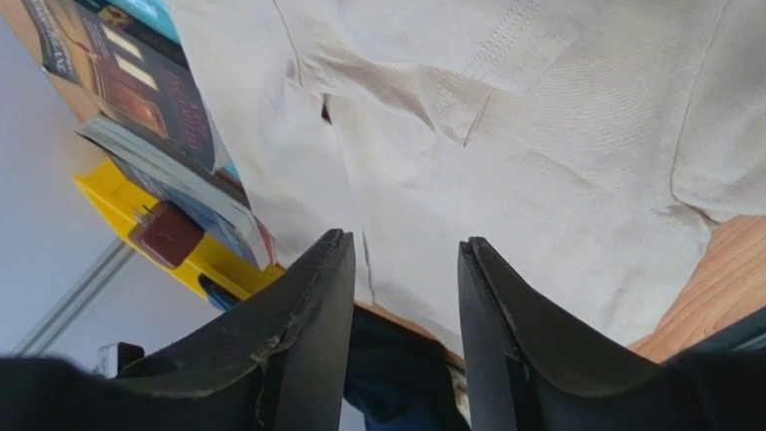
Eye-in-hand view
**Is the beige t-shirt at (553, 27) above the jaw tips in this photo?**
Yes

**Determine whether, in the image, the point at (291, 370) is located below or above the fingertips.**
Below

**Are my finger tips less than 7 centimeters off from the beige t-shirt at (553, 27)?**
No

